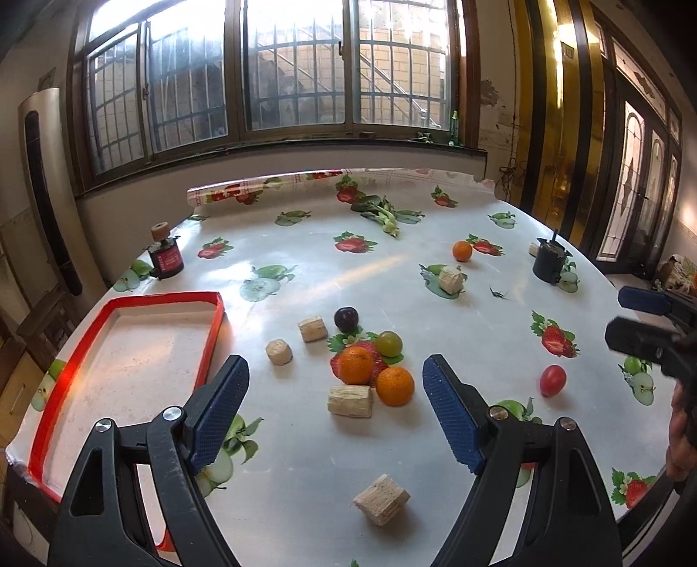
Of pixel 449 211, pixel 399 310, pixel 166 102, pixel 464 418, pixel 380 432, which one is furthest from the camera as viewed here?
pixel 166 102

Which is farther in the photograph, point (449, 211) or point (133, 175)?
point (133, 175)

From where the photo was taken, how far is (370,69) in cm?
116.1

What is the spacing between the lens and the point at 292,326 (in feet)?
1.016

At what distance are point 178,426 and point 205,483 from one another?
0.523 ft

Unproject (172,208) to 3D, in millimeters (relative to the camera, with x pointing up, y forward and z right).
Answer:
(478, 1387, -999)

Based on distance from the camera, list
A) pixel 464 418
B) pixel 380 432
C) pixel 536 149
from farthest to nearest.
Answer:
pixel 536 149
pixel 380 432
pixel 464 418

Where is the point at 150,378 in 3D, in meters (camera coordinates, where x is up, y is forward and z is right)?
(-0.102, 0.235, -0.205)

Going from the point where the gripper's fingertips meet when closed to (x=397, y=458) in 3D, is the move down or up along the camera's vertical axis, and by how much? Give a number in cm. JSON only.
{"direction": "down", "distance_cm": 10.3}

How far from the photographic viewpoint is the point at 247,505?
0.475 ft

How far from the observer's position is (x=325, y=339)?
29.3cm

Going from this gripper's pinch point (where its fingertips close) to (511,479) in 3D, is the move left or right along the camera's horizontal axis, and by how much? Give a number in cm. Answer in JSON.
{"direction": "right", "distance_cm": 4.4}

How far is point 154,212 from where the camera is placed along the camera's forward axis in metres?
1.385

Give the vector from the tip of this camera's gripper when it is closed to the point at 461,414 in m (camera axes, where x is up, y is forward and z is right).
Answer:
(-0.008, -0.056, 0.042)

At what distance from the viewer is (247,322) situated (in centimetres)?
31.7

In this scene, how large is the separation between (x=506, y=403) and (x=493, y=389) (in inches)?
0.84

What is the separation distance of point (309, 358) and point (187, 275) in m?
0.286

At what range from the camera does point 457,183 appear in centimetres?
68.5

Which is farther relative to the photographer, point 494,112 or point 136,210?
point 136,210

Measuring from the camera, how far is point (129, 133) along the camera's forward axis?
1258 millimetres

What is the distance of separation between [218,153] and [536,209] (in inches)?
70.05

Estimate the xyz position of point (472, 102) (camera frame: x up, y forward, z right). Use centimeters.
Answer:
(98.3, 104.9, 73.7)

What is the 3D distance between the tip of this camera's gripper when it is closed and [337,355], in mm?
149

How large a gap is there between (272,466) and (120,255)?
2085 millimetres

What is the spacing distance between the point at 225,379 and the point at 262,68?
66.99 inches

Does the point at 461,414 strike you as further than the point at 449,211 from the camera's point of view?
No

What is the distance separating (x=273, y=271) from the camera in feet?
1.352
